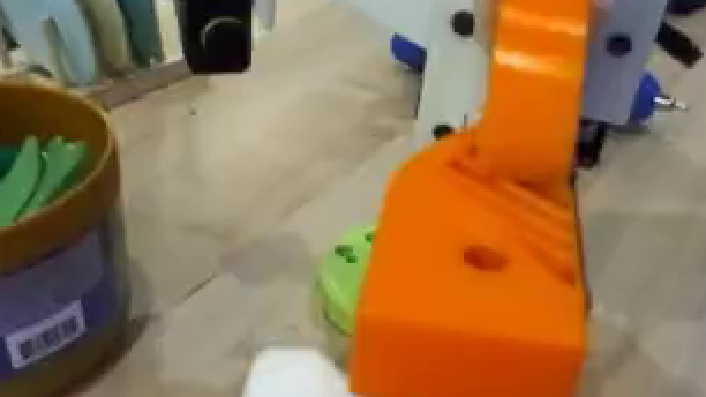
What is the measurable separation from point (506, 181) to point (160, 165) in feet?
1.36

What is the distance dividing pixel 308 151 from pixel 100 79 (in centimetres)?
16.1

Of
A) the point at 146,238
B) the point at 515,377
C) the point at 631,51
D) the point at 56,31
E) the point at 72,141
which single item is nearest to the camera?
the point at 515,377

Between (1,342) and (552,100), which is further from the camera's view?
(1,342)

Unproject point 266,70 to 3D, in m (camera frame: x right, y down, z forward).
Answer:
(-0.064, -0.097, 0.667)

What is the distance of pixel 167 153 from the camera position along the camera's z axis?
56.5 centimetres

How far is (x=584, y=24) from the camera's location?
16.1 cm

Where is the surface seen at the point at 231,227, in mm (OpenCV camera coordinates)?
(-68, 17, 494)

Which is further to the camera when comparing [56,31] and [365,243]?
[56,31]

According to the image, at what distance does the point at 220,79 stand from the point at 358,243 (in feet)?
0.84

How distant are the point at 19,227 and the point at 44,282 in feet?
0.09

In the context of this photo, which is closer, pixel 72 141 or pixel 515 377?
pixel 515 377

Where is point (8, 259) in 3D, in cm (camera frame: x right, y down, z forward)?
(-12.5, 2.3, 33.1)

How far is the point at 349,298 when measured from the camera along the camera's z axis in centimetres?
40.6

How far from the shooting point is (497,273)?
139mm

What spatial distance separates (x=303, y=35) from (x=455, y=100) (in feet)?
1.56

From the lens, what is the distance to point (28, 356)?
36.0 centimetres

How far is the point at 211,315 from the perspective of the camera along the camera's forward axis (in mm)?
431

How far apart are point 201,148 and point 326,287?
0.620ft

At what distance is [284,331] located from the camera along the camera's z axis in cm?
41.8

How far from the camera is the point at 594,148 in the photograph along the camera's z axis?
0.28 metres

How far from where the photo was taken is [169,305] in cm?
43.7

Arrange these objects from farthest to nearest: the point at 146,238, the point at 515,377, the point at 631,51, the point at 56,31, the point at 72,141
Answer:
1. the point at 56,31
2. the point at 146,238
3. the point at 72,141
4. the point at 631,51
5. the point at 515,377
